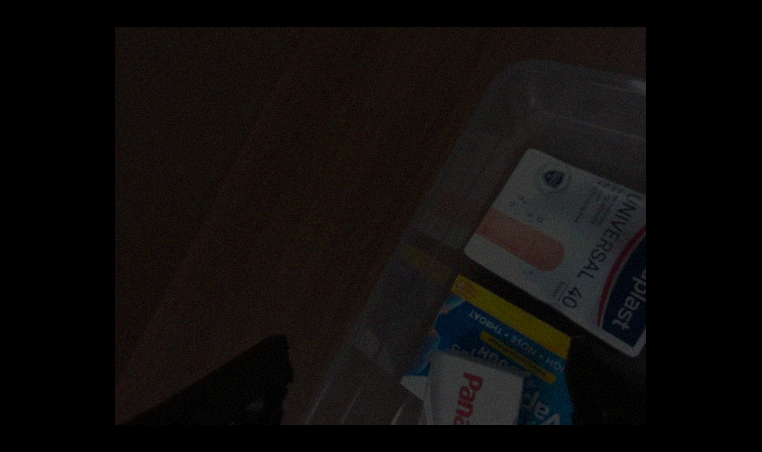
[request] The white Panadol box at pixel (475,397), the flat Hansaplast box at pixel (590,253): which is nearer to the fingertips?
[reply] The white Panadol box
